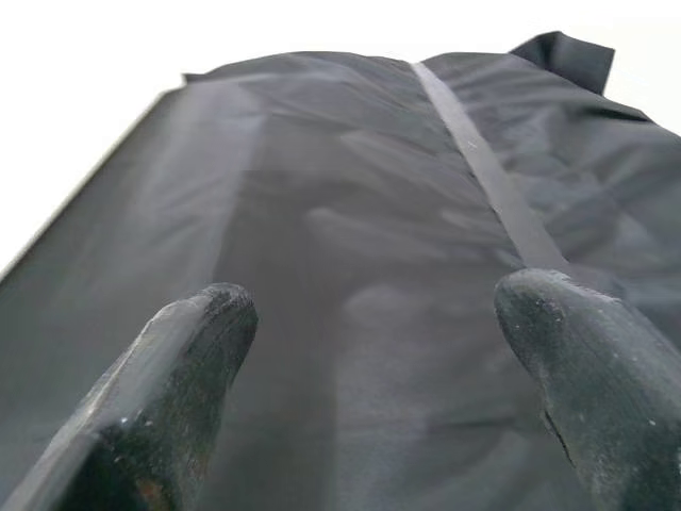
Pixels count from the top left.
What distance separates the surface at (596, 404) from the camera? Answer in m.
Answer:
0.067 m
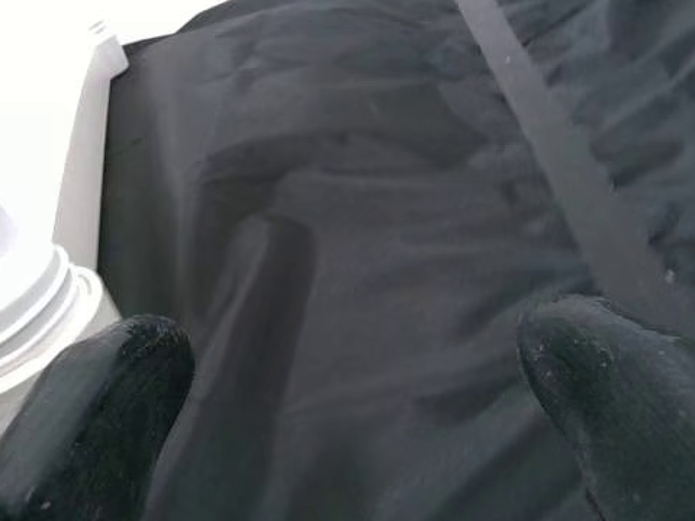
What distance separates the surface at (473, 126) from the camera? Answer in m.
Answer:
0.267 m
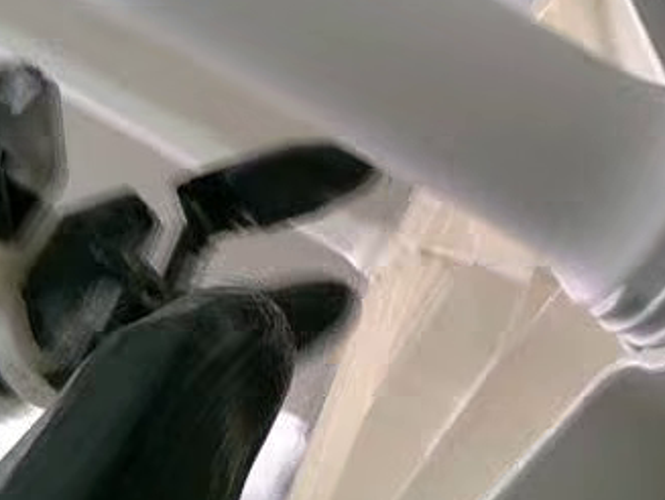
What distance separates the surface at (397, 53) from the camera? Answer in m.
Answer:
0.162 m
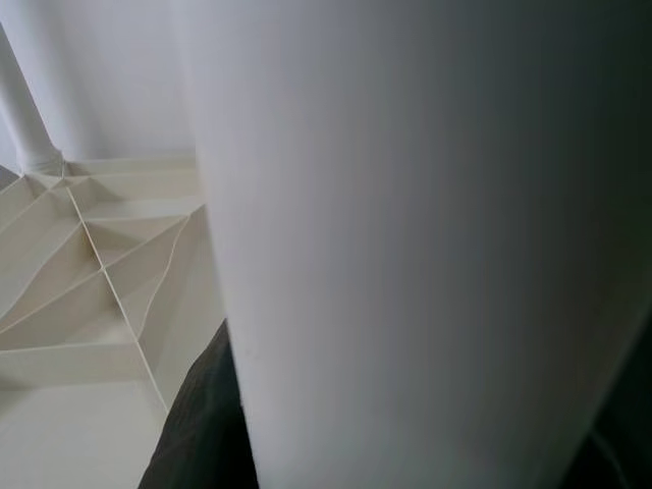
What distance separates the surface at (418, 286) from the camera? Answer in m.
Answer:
0.053 m
